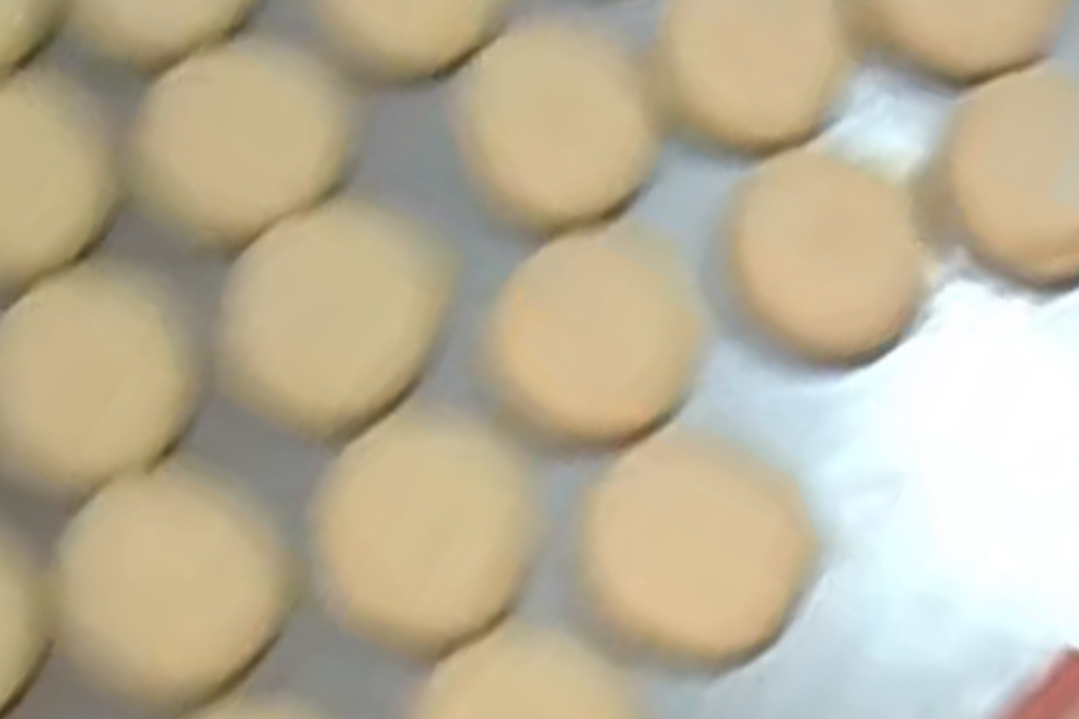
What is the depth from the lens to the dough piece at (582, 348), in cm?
60.7
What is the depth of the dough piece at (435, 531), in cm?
58.4
